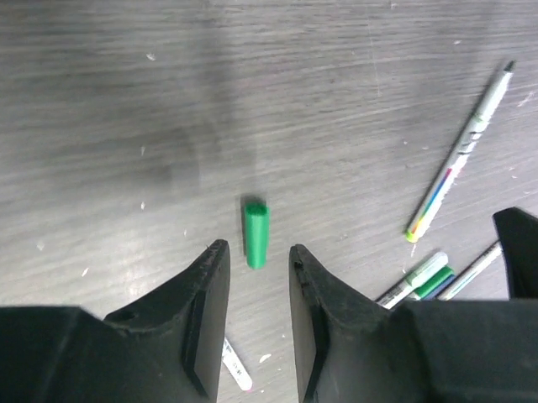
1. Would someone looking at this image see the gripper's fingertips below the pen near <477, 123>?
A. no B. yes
B. yes
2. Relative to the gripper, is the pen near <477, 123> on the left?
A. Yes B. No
B. No
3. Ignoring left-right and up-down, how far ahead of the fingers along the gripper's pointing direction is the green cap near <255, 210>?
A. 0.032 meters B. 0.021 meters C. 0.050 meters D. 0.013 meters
A. 0.032 meters
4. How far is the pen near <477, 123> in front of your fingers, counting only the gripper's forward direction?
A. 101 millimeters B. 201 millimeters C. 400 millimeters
A. 101 millimeters
